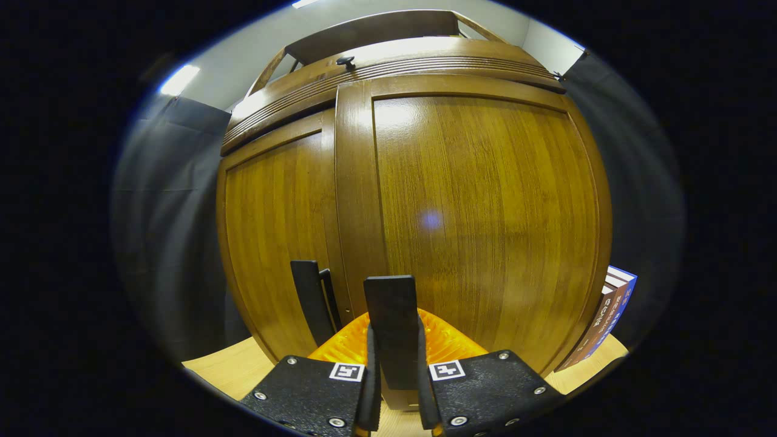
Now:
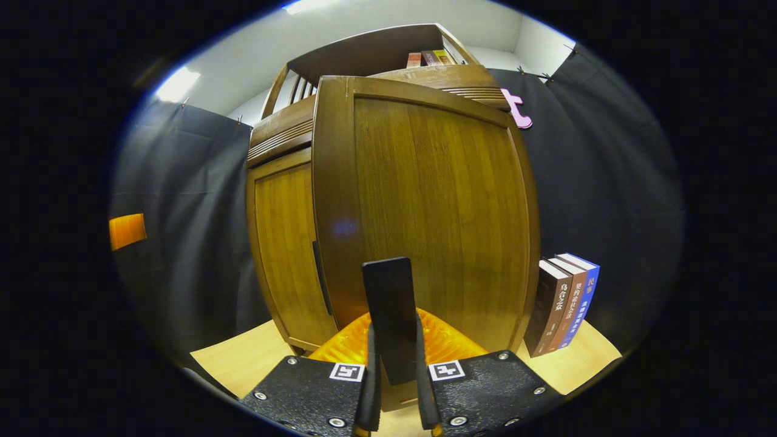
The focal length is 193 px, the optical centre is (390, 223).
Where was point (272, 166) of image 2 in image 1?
[247, 151]
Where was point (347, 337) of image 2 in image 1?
on the gripper
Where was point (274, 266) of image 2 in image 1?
[248, 283]
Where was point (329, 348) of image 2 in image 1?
on the gripper
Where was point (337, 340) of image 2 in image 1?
on the gripper
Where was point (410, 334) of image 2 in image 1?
on the gripper
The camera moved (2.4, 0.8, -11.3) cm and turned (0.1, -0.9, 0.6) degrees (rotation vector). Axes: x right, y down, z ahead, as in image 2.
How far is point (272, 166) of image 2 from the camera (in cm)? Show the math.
In image 1: (247, 151)
Lens distortion: too large to triangulate
Depth by eye ≈ 34.4 cm
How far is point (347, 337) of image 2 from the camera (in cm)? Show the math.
In image 1: it moves with the camera, so can't triangulate
Depth by eye ≈ 10.1 cm
